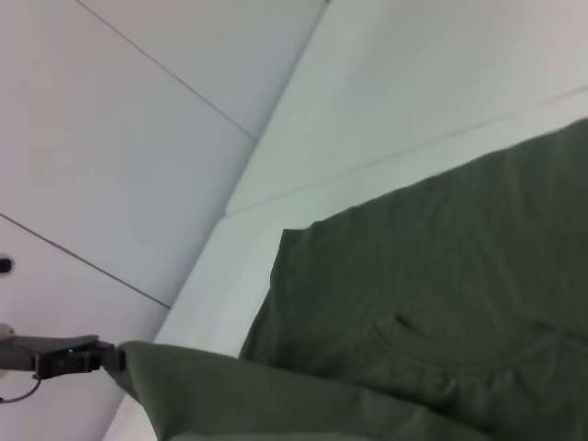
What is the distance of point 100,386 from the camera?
95.2 cm

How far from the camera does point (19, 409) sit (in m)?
0.88

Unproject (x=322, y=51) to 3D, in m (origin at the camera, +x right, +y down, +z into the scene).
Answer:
(0.047, -0.350, 1.143)

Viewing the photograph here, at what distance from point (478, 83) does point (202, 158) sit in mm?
632

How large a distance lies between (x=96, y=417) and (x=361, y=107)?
2.196 feet

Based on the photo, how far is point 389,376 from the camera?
1.530 ft

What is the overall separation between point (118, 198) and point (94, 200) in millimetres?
42

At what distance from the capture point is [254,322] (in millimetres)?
705

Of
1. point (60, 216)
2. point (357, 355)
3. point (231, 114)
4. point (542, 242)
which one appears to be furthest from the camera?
point (231, 114)

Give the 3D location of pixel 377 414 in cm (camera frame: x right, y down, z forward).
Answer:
(5.7, 14.0, 40.8)

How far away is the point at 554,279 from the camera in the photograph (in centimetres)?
39.0

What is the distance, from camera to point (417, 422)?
0.38 meters

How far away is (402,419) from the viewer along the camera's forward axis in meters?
0.39

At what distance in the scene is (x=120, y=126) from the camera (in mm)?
1027

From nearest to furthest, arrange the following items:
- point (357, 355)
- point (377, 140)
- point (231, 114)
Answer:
1. point (357, 355)
2. point (377, 140)
3. point (231, 114)

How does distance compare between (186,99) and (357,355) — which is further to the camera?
(186,99)

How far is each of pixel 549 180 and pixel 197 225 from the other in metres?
0.75

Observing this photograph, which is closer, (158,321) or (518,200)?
(518,200)

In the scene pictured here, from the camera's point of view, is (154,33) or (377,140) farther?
(154,33)

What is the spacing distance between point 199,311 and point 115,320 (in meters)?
0.18

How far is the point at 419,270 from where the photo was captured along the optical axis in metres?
0.51

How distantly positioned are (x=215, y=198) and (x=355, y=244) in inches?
21.74

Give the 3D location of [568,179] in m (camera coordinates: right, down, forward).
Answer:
(0.207, -0.033, 0.432)
